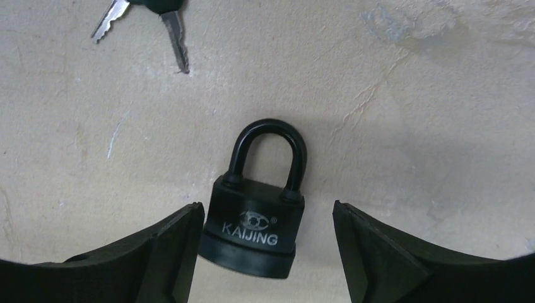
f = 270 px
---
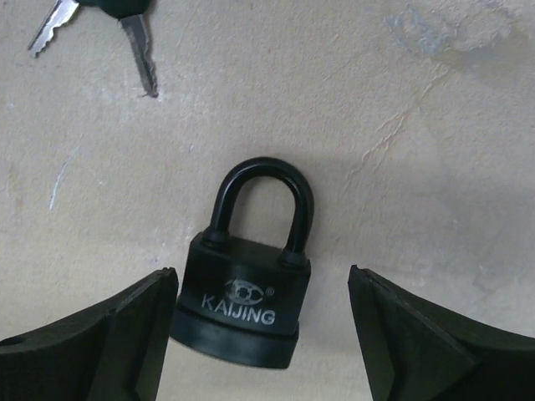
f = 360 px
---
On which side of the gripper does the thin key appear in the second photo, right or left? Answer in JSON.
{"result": "left"}
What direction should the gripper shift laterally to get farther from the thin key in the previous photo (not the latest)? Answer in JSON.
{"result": "right"}
